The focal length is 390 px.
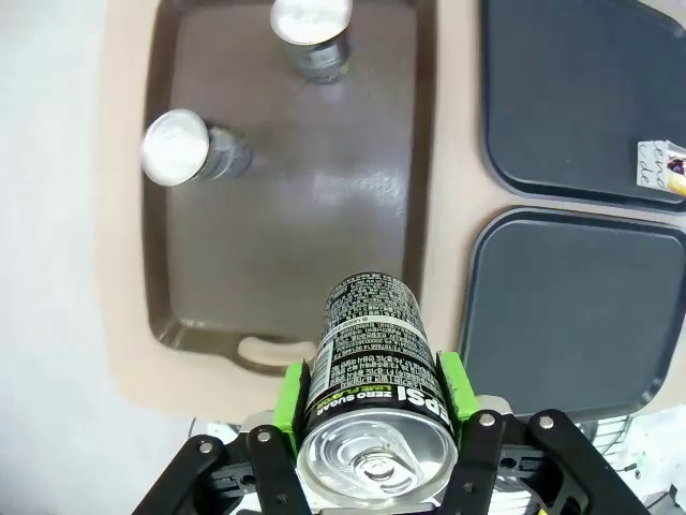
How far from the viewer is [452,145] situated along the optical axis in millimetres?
357

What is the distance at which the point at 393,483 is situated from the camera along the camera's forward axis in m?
0.104

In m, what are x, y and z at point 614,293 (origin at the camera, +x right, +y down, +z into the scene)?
(0.321, 0.020, 0.395)

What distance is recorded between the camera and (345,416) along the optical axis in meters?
0.098

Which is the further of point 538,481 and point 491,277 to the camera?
point 491,277

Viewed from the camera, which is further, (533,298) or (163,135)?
(533,298)

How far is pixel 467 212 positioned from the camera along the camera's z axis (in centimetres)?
37.6

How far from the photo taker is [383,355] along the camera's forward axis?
0.120 metres

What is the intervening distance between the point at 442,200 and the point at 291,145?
0.517ft

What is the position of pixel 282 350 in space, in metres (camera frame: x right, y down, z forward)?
(-0.074, 0.079, 0.410)

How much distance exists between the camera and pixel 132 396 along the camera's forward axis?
1.457ft

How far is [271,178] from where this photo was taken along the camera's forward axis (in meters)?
0.364

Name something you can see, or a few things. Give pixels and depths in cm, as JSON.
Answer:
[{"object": "sleeved donut", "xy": [659, 163], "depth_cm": 31.4}, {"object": "Pepsi can", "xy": [370, 343], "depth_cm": 12.7}]

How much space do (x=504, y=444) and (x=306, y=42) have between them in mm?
253

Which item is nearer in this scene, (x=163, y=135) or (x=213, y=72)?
(x=163, y=135)

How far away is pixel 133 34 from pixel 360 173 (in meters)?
0.304

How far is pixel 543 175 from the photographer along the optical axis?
36.1 centimetres

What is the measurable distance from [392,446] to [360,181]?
11.73 inches
